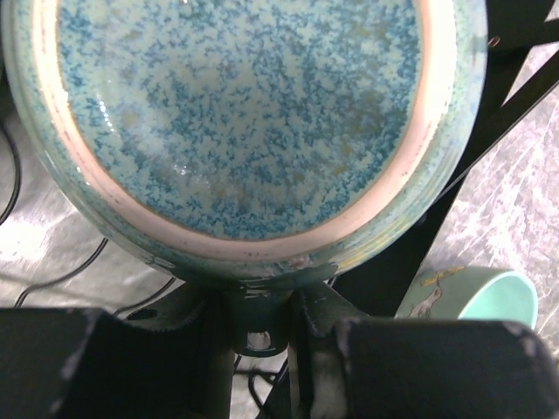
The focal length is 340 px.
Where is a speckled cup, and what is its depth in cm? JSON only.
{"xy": [244, 113], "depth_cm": 7.1}
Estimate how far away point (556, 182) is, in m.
0.315
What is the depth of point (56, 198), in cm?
15.2
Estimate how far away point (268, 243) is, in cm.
7.6
